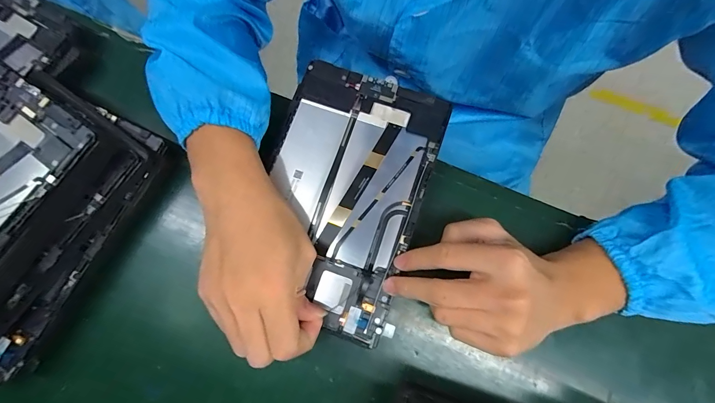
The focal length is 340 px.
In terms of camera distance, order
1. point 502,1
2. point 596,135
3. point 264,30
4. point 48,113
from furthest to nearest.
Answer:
point 596,135
point 264,30
point 48,113
point 502,1

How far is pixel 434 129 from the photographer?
1.083ft

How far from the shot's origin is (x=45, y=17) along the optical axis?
0.35 metres

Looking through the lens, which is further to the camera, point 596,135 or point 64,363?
point 596,135

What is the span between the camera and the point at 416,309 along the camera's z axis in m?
0.32

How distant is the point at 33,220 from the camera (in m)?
0.28

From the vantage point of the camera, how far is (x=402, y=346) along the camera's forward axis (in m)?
0.32

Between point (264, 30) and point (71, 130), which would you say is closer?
point (71, 130)

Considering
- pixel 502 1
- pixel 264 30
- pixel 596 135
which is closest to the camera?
pixel 502 1

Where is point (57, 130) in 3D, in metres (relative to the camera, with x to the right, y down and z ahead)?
(-0.249, -0.059, 0.282)

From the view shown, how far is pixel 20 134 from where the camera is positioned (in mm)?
284

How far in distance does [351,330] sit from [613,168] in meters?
1.20

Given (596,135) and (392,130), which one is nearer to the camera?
(392,130)

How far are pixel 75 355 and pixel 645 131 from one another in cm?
143.0

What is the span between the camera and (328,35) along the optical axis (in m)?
0.49

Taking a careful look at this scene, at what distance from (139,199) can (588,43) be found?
0.41 metres

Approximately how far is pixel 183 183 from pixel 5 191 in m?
0.13

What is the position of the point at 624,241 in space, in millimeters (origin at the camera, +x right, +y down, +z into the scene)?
(221, 33, 282)

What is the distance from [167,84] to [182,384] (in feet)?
0.87

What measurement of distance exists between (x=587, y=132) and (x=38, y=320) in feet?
4.77

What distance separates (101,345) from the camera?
307mm

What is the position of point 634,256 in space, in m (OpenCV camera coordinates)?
(0.219, 0.044, 0.269)

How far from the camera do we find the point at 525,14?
0.877 ft
